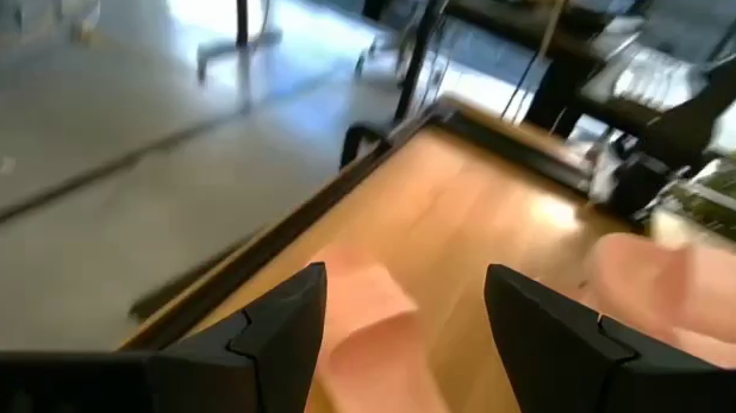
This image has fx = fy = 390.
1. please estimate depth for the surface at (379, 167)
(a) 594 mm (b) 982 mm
a
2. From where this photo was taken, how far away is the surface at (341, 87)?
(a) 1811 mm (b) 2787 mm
b
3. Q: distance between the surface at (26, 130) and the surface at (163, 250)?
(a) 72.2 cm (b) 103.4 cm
b
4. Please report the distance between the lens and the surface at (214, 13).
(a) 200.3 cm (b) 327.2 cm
b
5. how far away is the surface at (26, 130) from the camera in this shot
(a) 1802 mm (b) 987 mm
a
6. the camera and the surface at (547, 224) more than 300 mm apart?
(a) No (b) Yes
b
